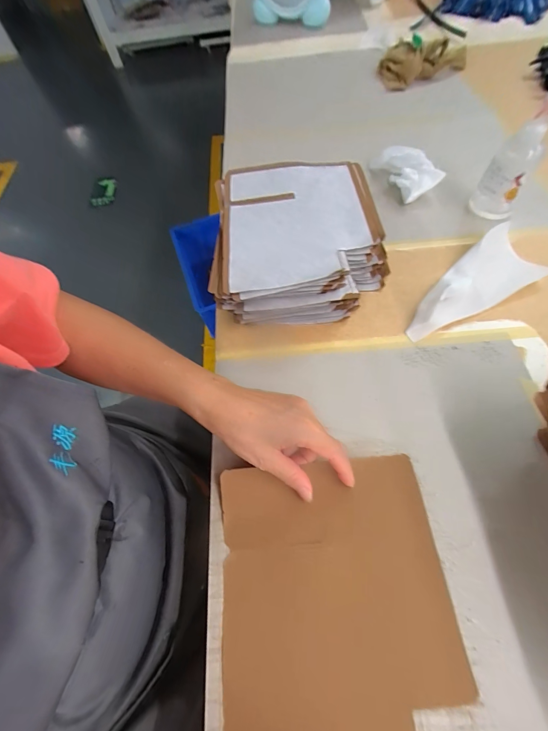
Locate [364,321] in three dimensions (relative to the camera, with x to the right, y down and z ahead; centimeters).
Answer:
(12.0, -5.7, 41.5)

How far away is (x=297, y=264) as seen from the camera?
394mm

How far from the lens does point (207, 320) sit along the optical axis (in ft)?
3.997

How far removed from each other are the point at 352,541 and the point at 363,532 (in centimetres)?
1.3

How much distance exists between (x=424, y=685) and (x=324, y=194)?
54.5 cm

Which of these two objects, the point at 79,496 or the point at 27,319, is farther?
the point at 27,319

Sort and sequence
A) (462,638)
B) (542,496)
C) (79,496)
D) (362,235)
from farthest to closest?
(362,235), (542,496), (462,638), (79,496)

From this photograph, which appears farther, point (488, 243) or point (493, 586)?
point (488, 243)

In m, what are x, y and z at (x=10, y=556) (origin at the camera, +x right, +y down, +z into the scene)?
(-0.151, 0.110, 0.184)

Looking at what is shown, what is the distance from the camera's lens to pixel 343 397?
36.2 centimetres

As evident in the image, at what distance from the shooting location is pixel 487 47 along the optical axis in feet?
2.469

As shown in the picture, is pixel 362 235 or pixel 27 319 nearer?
pixel 27 319

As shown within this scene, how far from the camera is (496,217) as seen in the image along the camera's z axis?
0.489 meters

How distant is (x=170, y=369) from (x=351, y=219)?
0.306m

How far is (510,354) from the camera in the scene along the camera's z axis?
0.373 m

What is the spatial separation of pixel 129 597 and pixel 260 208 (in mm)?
470

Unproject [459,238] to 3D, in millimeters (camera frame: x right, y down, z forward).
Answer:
(275, -186, 468)

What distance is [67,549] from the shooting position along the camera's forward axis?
8.22 inches

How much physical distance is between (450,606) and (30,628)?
0.998ft

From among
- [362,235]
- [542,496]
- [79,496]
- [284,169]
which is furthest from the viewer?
[284,169]

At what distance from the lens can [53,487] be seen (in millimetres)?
216

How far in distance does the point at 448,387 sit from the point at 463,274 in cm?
17.7

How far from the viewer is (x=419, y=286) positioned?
43.3cm
